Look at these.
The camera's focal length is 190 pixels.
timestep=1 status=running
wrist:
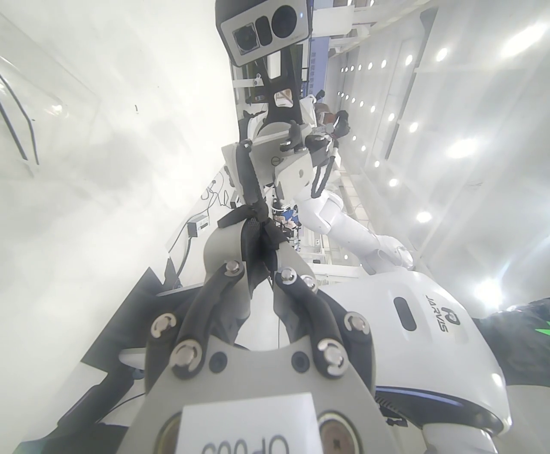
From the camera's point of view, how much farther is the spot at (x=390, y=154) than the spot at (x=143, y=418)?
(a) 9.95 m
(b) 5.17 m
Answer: b
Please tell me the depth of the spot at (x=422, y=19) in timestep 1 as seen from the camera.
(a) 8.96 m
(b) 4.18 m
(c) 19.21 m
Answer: b
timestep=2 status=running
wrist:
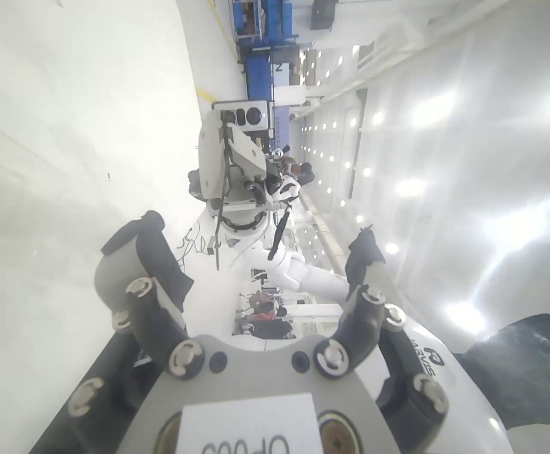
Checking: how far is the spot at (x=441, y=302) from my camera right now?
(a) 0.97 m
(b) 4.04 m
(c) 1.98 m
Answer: b
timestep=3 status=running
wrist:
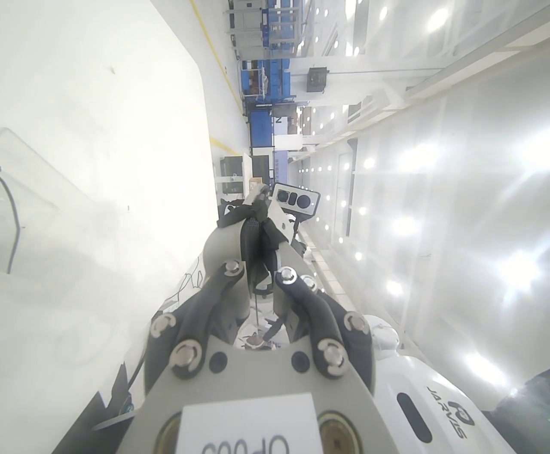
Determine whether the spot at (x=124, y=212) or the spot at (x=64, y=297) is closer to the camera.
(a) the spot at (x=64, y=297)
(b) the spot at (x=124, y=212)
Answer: a
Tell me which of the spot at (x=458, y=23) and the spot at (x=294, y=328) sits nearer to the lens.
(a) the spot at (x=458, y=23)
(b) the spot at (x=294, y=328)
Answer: b
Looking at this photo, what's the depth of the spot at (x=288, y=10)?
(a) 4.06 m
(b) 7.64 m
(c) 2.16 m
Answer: a
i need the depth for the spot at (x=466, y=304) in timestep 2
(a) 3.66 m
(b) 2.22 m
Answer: a
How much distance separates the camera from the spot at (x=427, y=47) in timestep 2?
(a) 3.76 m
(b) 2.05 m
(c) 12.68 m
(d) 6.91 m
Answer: a
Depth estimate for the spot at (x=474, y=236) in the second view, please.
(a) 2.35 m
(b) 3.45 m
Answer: b
